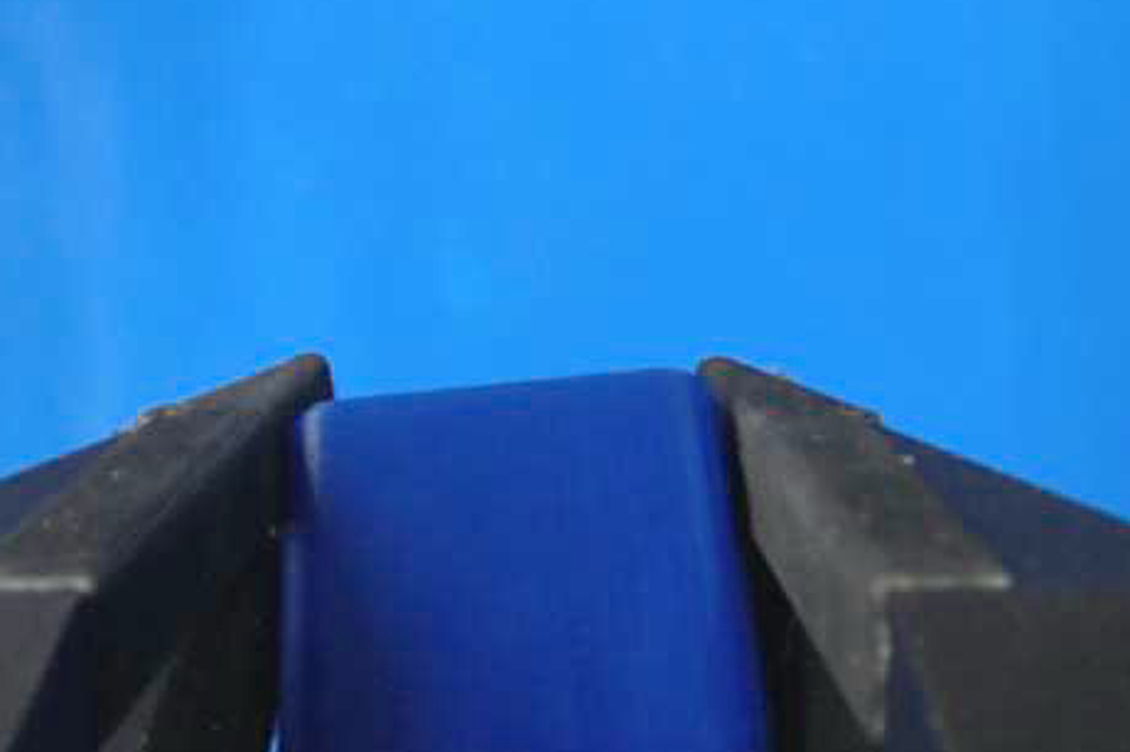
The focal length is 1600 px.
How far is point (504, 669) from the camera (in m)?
0.127
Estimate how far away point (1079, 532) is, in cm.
9.8
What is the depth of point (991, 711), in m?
0.082
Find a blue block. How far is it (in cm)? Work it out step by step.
Position in the image: (522, 664)
Edges: (286, 611), (750, 611)
Size in the image = 750 - 286 = 464 px
Actual size ≈ 3.8 cm
Distance from the camera = focal length * actual size / size in the image = 1600 * 3.8 / 464 = 13.1 cm
